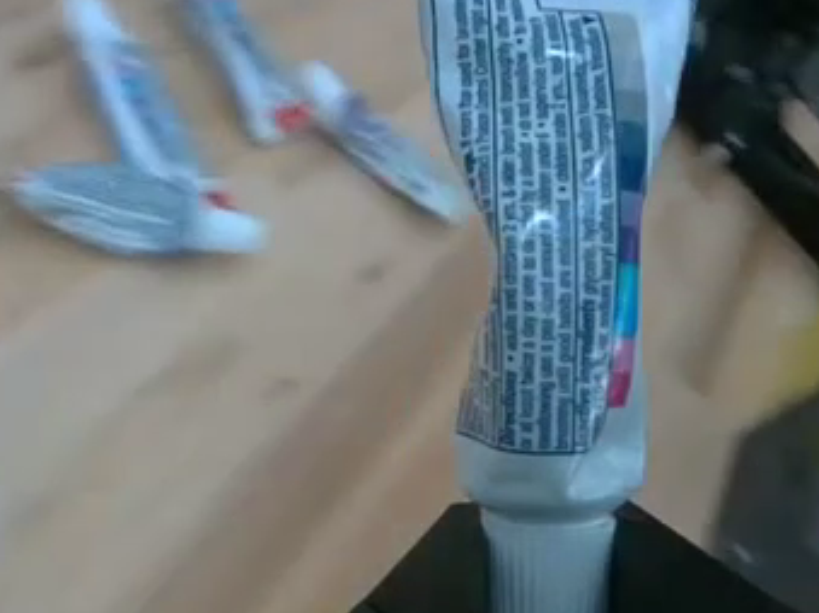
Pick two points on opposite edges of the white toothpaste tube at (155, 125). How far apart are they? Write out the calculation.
Real size ≈ 2.8 cm
Edge pixels: (121, 148), (177, 111)
Apparent size = √((177 - 121)² + (148 - 111)²) = 67 px
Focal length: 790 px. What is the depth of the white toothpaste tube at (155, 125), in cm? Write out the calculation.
Depth = focal length × real size / apparent size = 790 × 2.8 / 67 = 33.0 cm
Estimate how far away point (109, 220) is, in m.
0.288
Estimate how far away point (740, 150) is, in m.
0.577
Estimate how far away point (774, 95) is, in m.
0.578
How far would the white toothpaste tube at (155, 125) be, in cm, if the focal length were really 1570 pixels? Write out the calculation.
Depth = focal length × real size / apparent size = 1570 × 2.8 / 67 = 65.6 cm
